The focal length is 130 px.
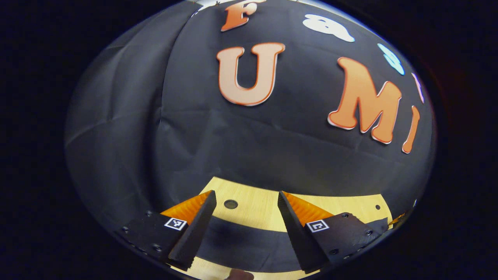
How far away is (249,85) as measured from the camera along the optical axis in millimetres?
430

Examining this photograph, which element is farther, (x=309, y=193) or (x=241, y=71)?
(x=309, y=193)

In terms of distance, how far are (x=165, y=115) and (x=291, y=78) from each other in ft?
2.036

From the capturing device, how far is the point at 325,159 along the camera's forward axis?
42.2 centimetres

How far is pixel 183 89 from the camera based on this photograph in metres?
0.478

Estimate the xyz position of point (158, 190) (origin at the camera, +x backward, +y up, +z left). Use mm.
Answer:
(-560, -333, 555)

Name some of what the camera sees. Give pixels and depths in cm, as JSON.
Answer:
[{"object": "table", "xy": [253, 210], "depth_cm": 42.4}]

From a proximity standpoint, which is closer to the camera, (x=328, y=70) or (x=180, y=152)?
(x=328, y=70)

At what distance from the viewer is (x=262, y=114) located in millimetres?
448

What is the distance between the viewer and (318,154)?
1.390 feet

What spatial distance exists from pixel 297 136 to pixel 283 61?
315 mm

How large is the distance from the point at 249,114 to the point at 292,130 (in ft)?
0.591

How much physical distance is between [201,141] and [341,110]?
25.38 inches

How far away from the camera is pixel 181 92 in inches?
19.02

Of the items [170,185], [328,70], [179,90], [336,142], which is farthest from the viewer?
[170,185]

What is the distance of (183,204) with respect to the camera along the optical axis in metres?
0.101

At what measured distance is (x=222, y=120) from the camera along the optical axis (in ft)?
1.721

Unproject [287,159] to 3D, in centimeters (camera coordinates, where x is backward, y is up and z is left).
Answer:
(-48.8, -8.2, -15.9)
